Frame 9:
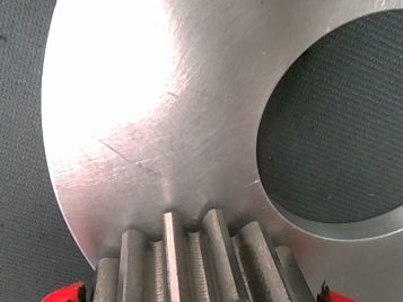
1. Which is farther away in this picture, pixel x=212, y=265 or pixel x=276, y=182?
Pixel x=276, y=182.
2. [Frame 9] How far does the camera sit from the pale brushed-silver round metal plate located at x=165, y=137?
93 millimeters.
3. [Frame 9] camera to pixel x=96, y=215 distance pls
98 millimeters.
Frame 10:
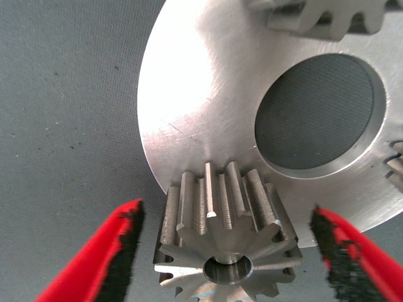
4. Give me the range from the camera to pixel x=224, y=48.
83 millimeters.
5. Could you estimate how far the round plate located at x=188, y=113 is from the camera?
93 millimeters.
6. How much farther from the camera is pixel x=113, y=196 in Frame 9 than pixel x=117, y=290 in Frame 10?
29 millimeters.
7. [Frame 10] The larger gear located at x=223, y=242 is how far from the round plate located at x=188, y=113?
47 millimeters.
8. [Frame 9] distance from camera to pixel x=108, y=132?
91 millimeters.
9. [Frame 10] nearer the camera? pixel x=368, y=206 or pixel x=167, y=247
Pixel x=167, y=247.
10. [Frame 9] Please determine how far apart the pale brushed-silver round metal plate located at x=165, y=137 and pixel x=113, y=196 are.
18 millimeters.
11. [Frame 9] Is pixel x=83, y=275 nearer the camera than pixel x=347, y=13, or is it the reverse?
Pixel x=347, y=13.
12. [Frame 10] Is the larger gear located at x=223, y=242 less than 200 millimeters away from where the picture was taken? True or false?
True.
